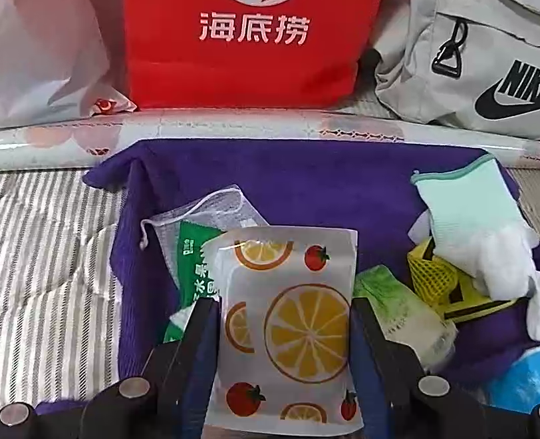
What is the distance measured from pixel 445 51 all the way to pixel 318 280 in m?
0.354

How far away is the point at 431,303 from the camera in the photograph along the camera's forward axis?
0.264 meters

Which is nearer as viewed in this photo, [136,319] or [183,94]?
[136,319]

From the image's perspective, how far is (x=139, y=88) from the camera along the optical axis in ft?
1.191

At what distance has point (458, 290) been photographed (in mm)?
275

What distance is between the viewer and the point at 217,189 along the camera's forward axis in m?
0.316

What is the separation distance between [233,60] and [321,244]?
0.282 metres

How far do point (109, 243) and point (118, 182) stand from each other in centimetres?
4.5

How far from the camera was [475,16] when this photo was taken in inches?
13.62

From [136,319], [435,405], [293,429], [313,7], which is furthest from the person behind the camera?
[313,7]

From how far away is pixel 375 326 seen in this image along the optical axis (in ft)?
0.343

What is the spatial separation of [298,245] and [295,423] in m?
0.053

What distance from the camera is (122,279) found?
231 mm

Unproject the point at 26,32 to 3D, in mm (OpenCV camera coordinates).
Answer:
(-180, -134, 237)

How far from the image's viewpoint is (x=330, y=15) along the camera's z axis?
33.0cm

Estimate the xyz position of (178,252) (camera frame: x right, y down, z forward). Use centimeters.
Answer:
(-6.2, 2.3, 27.4)

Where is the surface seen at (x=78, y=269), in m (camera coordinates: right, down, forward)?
(-0.135, 0.036, 0.265)

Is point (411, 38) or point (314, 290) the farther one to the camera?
point (411, 38)

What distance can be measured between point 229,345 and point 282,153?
9.01 inches

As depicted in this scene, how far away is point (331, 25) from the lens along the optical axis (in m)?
0.338

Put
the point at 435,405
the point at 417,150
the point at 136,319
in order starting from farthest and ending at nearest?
1. the point at 417,150
2. the point at 136,319
3. the point at 435,405

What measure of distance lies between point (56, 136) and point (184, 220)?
128 mm
